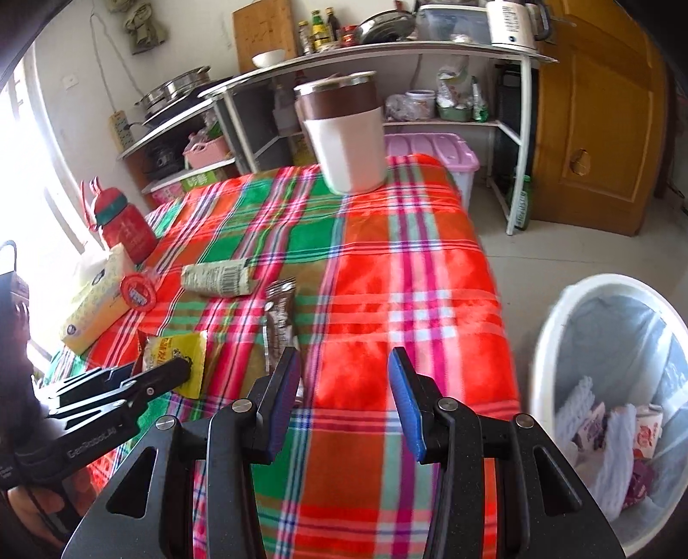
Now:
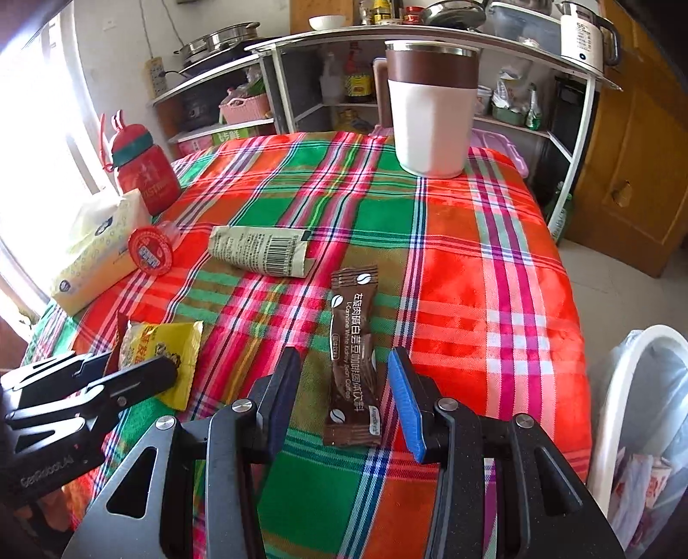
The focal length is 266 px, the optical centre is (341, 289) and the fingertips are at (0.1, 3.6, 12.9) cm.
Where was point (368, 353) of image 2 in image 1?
[290, 339]
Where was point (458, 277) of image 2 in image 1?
[367, 273]
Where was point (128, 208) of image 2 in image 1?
[116, 260]
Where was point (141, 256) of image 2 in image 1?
[131, 298]
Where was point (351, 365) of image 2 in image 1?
[279, 349]
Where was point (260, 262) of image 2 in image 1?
[218, 288]
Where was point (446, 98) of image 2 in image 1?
[350, 125]
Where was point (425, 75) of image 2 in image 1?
[329, 110]
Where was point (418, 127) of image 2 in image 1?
[334, 155]
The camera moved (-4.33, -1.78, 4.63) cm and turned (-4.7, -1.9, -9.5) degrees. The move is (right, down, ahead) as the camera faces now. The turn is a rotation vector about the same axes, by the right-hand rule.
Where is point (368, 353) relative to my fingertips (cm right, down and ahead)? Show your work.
Match in image 1: (290, 339)
Lens distortion: small
Without the rotation = (290, 339) rotated by (4.7, 1.9, 9.5) degrees = (294, 308)
Shift in x = 294 - 368 = -74 px
Pixels from centre = 294 - 341 = -47 px
Depth = (focal length × move right - pixels from centre × move ahead) / shift = (266 × (-4.33) - (-47) × 4.63) / (-74) = (-1151.78 - (-217.61)) / (-74) = -934.17 / (-74) = 12.6 cm
Right of the camera = (x - centre x) × depth / focal length = (368 - 341) × 12.6 / 266 = 1.3 cm
Down from the camera = (y - centre y) × depth / focal length = (353 - 289) × 12.6 / 266 = 3.0 cm
Offset = (right, down, depth) - fingertips = (1.3, 3.0, 12.6) - (0.1, 3.6, 12.9) = (1.2, -0.6, -0.3) cm
Is that point where the fingertips would close? yes
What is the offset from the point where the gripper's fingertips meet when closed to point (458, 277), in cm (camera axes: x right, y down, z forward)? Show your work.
Match in image 1: (367, 273)
Lens distortion: too large to triangulate
Estimated depth ≈ 15.4 cm
Right of the camera ≈ 7.2 cm
Down from the camera ≈ -0.7 cm
Offset = (right, down, depth) - fingertips = (7.2, -0.7, 15.4) - (0.1, 3.6, 12.9) = (7.1, -4.3, 2.5) cm
Is that point where the fingertips would close? no
